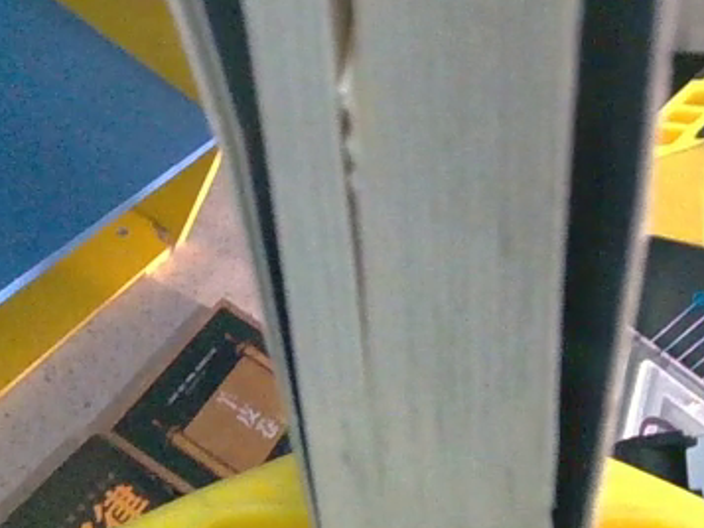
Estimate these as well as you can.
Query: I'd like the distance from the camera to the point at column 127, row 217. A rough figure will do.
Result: 65 cm
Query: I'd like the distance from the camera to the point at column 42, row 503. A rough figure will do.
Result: 49 cm
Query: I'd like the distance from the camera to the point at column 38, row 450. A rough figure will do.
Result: 52 cm
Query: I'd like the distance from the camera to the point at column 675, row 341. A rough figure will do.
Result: 83 cm
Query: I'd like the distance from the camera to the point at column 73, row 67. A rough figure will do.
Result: 54 cm
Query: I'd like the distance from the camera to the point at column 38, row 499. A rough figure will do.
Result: 49 cm
